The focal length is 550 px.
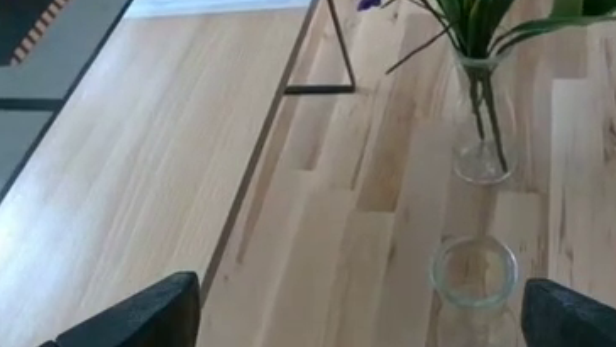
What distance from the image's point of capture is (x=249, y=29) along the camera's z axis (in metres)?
0.48

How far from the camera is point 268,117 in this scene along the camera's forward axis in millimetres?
408

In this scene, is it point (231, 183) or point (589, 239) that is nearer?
point (231, 183)

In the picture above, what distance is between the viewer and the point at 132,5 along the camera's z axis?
0.55 m

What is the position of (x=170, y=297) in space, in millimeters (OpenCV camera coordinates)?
(-23, 21, 92)

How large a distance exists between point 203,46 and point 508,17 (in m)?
0.35

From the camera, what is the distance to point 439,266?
1.034 ft

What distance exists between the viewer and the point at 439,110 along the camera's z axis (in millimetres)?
568

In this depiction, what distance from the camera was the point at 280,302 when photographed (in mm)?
476

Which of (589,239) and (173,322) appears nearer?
(173,322)

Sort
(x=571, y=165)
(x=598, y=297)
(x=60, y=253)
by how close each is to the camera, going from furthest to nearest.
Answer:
(x=571, y=165) > (x=598, y=297) > (x=60, y=253)

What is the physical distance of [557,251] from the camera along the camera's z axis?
440mm

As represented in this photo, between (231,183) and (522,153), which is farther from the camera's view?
(522,153)

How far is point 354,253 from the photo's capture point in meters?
0.49

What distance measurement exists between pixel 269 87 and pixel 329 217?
0.15 m

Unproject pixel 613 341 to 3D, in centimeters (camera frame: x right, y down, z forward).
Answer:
(4.5, 2.4, 7.7)

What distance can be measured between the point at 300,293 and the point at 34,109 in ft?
7.00

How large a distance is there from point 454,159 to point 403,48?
0.18 meters

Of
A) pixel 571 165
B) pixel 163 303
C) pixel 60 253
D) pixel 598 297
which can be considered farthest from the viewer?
pixel 571 165

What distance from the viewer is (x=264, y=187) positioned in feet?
1.85

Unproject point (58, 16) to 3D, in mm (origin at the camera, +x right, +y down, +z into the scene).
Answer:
(-1192, -749, 2687)

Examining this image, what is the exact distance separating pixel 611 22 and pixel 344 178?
33.4 centimetres

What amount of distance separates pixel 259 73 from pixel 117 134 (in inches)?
4.76
